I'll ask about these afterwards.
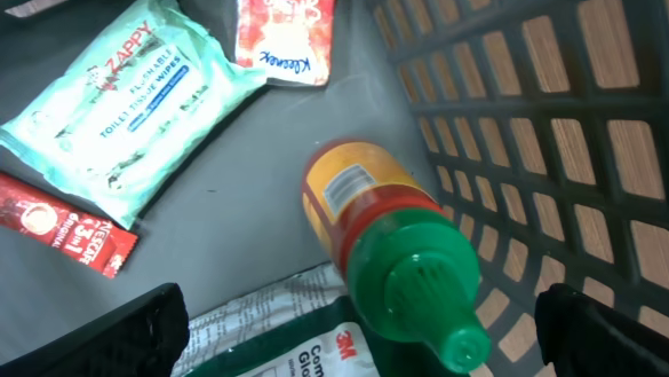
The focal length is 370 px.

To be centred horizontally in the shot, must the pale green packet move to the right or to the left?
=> right
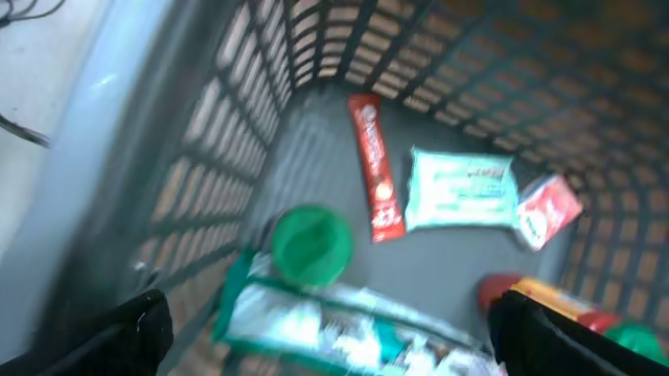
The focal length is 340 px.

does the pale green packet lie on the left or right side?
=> right
